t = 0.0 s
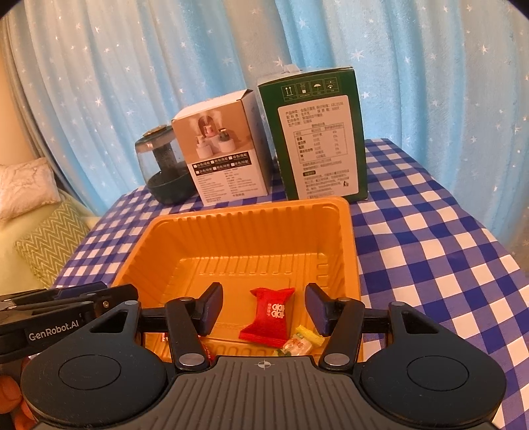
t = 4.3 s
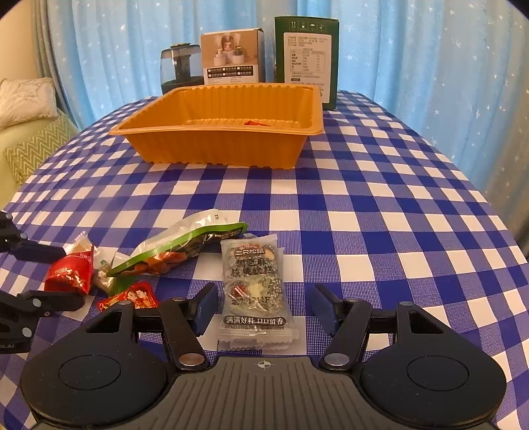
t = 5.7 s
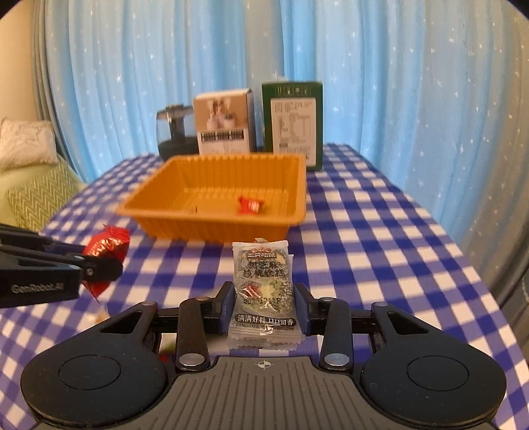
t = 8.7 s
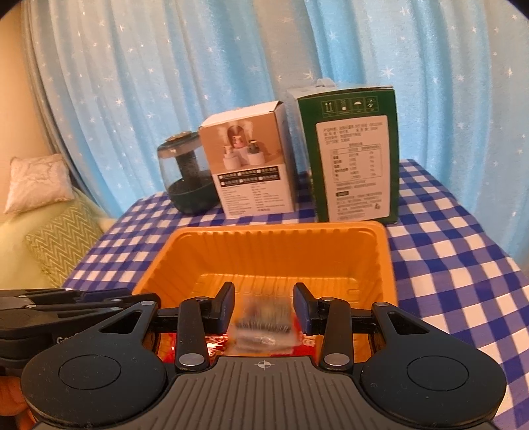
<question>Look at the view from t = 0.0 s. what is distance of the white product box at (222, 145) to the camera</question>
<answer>40.2 cm.</answer>
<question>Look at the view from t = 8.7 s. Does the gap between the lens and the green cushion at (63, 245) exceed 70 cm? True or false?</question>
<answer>True.</answer>
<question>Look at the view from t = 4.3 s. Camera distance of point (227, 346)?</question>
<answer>13.9 cm.</answer>
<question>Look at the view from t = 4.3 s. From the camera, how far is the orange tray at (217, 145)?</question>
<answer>27.2 cm.</answer>
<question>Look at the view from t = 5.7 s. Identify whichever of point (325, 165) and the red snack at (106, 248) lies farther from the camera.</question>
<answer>Point (325, 165).</answer>
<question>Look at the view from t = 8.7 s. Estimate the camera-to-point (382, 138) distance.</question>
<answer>27.4 cm.</answer>
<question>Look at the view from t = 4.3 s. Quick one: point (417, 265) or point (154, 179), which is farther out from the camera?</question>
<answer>Point (154, 179).</answer>
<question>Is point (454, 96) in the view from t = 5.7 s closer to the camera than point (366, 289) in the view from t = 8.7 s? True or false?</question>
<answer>False.</answer>
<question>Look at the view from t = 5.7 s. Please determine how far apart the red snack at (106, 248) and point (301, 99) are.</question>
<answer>44.4 cm.</answer>
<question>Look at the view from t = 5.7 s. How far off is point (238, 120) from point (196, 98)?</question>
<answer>11.9 cm.</answer>
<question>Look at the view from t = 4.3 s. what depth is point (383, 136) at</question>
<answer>36.3 cm.</answer>
